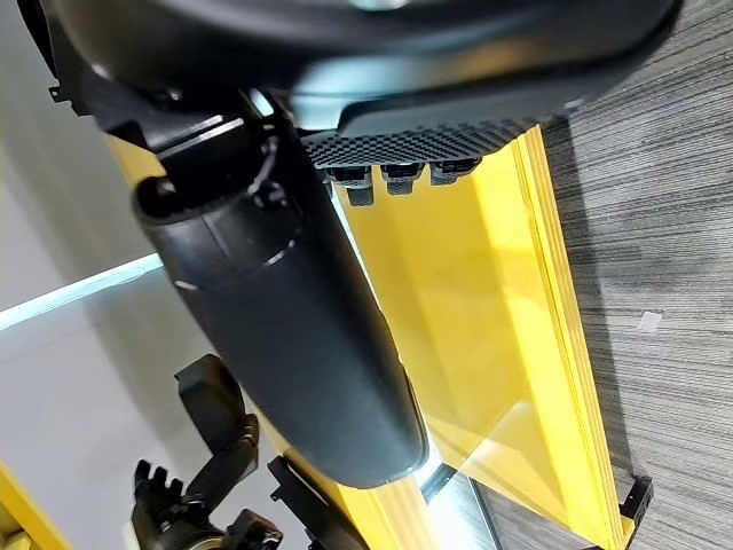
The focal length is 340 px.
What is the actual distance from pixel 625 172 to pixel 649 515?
817mm

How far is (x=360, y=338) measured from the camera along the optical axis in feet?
0.25

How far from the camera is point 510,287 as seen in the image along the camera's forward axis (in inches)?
22.64

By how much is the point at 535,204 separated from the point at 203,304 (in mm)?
521

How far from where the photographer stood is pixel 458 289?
2.181 feet

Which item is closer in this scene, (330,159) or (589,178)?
(330,159)

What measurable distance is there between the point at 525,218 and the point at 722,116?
278 mm

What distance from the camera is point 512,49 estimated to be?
0.138 ft

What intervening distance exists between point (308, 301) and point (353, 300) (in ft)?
0.04

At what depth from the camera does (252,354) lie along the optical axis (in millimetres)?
69

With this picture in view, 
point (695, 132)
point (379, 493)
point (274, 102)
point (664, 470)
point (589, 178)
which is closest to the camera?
point (274, 102)

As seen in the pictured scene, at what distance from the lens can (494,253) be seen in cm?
57.0

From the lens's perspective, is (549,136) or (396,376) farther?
(549,136)

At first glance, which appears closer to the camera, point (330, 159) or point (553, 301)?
point (330, 159)

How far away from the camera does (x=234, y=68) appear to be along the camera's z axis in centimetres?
4.4

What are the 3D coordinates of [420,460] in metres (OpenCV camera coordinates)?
(0.018, 0.055, 0.108)

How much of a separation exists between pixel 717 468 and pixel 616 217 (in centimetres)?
53.6

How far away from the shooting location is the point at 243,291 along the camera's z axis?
0.06 m

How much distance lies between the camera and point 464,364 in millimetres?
750

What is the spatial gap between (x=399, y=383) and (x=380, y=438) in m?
0.02

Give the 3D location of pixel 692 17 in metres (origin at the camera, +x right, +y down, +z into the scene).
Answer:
(0.420, -0.340, 0.429)

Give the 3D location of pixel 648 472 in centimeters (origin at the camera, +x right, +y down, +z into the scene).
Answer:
(63.7, 42.3, 76.6)

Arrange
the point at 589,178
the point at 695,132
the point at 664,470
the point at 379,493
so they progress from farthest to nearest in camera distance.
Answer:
the point at 664,470 > the point at 589,178 > the point at 695,132 > the point at 379,493
